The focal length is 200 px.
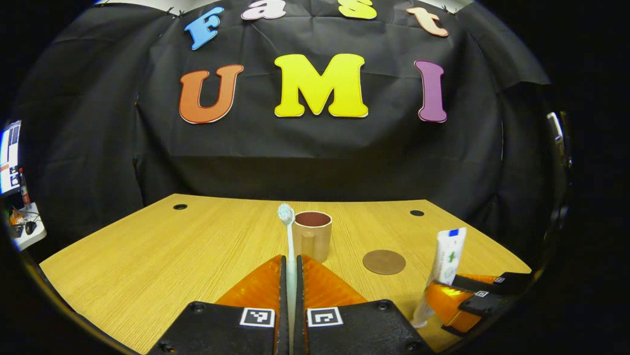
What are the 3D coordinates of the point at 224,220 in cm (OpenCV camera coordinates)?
(-24.2, 13.4, 46.6)

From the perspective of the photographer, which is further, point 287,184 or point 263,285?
point 287,184

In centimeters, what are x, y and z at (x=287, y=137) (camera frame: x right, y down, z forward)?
(-9.4, -15.8, 65.4)

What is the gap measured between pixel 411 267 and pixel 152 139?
38.24 inches

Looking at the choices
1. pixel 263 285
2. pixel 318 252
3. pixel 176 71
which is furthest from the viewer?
pixel 176 71

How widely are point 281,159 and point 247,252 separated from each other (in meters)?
0.398

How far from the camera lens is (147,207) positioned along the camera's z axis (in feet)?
1.552

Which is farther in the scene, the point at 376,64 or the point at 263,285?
the point at 376,64

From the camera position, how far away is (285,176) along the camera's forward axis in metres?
0.676

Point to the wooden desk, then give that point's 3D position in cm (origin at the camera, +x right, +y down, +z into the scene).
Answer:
(163, 258), at (-28.8, 18.1, 25.5)

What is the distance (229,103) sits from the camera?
0.623 m

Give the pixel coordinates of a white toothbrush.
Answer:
(291,270)

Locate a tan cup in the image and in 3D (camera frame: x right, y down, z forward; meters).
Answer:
(312, 234), at (-0.002, 0.102, 0.291)

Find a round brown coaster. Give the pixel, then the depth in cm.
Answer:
(383, 261), 31.8 cm

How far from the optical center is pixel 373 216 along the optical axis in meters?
0.535

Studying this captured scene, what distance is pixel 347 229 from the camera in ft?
1.494

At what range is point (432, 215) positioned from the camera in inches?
20.64

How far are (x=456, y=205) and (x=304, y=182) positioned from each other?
65.8 centimetres

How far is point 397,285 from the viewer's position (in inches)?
9.77

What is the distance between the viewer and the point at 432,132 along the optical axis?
657 millimetres

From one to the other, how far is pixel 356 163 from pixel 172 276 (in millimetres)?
651
